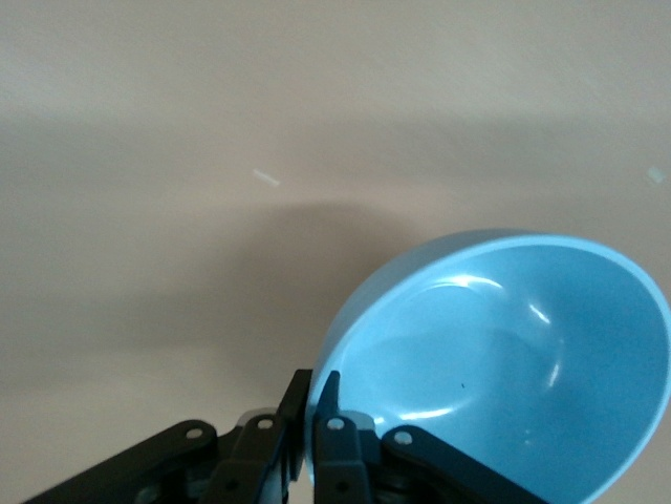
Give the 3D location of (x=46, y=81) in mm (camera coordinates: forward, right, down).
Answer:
(182, -132, -79)

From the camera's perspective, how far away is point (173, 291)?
22.1cm

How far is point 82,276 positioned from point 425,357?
17.9 centimetres

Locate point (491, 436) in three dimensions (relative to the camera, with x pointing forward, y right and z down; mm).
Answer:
(181, 68, 80)

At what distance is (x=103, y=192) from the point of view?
0.657 feet

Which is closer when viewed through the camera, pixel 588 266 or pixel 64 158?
pixel 588 266

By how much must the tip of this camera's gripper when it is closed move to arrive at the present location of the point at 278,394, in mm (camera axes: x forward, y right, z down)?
(87, -27, 23)

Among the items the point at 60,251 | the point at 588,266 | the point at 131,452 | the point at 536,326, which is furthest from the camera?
the point at 60,251

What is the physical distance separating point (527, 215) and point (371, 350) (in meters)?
0.13

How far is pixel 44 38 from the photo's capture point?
177 millimetres

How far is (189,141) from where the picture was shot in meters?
0.20

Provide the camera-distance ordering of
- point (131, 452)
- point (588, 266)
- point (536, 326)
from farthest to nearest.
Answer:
point (536, 326), point (588, 266), point (131, 452)

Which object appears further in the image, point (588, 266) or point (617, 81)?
point (617, 81)

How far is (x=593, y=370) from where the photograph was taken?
6.61 inches

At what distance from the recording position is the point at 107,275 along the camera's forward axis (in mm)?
213

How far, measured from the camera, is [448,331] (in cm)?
18.1

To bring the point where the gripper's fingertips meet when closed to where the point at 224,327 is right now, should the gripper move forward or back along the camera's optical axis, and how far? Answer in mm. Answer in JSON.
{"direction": "forward", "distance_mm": 68}

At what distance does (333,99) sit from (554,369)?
0.16m

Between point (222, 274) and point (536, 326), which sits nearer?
point (536, 326)

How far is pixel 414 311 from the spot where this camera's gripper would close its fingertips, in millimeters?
59

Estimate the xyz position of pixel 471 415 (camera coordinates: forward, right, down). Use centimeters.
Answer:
(18.5, 6.1, 7.3)

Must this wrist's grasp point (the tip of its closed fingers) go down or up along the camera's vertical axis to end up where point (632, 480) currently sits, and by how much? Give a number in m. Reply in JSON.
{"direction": "down", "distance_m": 0.101}

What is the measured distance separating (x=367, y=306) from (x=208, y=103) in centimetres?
13.2

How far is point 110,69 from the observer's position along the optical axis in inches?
7.25

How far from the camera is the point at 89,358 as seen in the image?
0.742ft

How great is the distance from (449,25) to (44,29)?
185 mm

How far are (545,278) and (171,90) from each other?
0.19 m
